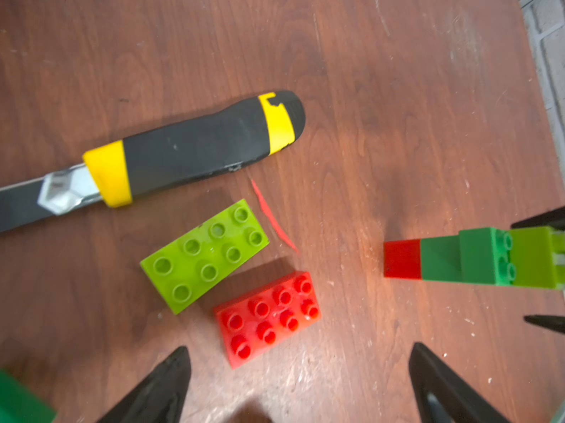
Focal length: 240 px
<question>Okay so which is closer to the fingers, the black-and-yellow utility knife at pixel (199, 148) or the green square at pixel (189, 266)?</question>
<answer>The green square is the closer one.</answer>
